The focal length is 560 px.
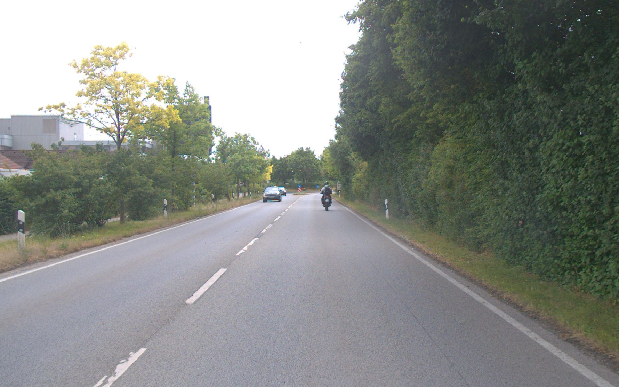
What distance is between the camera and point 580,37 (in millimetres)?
6518

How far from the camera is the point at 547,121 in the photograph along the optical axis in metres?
8.35

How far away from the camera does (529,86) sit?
764 centimetres

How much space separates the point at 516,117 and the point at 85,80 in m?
18.6

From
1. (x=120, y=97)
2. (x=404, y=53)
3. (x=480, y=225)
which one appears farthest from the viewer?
(x=120, y=97)

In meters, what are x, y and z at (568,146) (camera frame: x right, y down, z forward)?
(3.56, -0.61, 7.63)

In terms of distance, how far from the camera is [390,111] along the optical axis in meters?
19.9

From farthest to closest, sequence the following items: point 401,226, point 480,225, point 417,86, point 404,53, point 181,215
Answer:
point 181,215
point 401,226
point 417,86
point 480,225
point 404,53

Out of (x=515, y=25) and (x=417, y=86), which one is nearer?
(x=515, y=25)

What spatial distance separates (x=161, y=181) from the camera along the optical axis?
29.0m

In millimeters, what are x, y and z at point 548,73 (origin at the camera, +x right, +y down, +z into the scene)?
(3352, -1594, 7789)

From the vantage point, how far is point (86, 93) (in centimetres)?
2232

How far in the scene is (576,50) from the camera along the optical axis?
691cm

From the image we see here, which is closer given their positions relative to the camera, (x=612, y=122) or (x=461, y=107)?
(x=612, y=122)

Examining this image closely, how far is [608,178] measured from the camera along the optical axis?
7.10 metres

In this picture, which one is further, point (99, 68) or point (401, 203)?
point (401, 203)

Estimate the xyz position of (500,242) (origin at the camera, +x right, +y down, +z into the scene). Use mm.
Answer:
(3996, 969, 11646)

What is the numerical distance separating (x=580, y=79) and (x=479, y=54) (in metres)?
3.64

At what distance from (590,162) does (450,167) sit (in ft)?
23.6

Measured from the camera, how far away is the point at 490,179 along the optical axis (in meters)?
11.1

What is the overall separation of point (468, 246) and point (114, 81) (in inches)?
569

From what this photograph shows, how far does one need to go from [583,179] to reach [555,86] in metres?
1.38

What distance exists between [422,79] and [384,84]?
32.4 ft
